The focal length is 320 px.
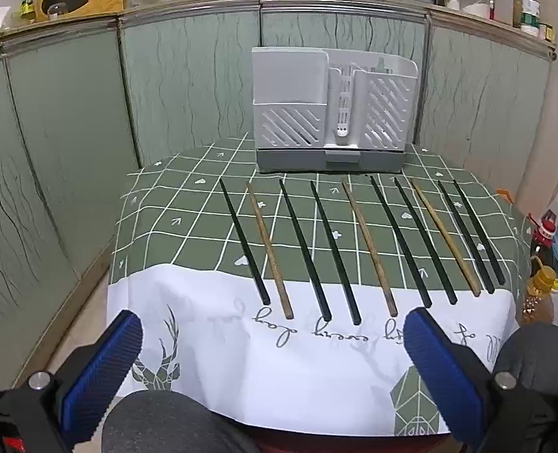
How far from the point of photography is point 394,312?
27.1cm

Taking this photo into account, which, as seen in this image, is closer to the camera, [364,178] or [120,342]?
[120,342]

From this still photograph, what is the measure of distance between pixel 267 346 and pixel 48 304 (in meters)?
0.708

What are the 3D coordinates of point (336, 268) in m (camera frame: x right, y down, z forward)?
(0.059, 0.043, 0.320)

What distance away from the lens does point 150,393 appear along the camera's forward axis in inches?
9.45

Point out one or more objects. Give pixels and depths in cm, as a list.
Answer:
- small table (146, 215): 38.9 cm
- white cutlery holder (333, 111): 43.2 cm

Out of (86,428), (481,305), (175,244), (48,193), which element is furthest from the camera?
(48,193)

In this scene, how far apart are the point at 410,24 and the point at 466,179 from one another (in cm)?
47.8

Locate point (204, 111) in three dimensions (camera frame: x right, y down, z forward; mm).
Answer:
(-225, -348, 895)

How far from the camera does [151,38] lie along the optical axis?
767mm

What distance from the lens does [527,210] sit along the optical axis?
814 millimetres

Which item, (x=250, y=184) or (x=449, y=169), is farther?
(x=449, y=169)

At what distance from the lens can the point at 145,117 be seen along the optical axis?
0.925 m

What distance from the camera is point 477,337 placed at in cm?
24.0

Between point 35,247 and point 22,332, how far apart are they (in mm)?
209

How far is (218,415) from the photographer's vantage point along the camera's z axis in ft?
0.783

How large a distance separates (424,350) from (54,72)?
0.859 meters

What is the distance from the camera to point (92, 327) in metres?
0.737
